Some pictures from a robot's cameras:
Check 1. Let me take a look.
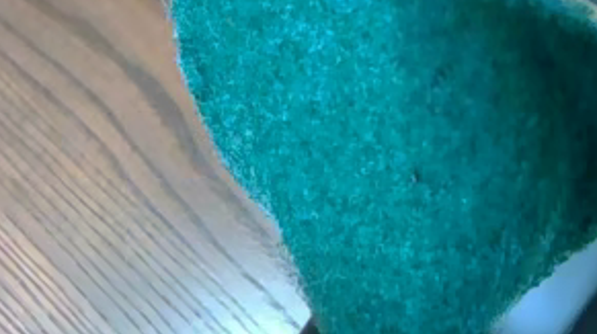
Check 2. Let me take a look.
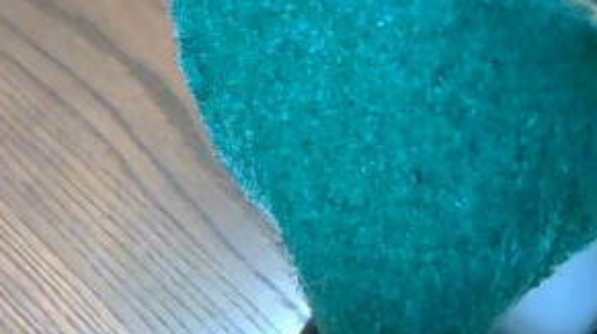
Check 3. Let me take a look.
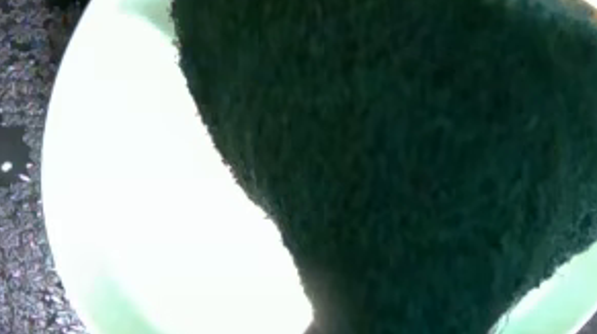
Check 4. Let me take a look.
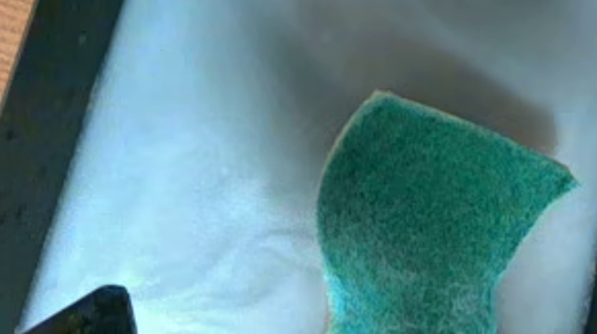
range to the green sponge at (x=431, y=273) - 18.7cm
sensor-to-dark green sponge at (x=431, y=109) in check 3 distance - 6.5cm
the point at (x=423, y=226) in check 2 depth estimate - 6.6cm
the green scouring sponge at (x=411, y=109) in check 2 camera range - 6.2cm
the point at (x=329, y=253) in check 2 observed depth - 7.0cm
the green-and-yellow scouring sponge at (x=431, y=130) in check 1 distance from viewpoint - 6.1cm
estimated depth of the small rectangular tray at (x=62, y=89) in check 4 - 20.8cm
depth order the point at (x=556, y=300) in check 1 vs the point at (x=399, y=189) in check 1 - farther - the point at (x=556, y=300) in check 1
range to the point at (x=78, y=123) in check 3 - 18.2cm
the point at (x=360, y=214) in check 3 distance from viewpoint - 7.0cm
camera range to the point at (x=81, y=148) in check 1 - 35.5cm
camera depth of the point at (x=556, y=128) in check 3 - 6.4cm
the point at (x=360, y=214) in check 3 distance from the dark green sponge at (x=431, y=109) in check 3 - 1.3cm
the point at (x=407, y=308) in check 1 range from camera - 6.7cm
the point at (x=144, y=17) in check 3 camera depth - 17.5cm
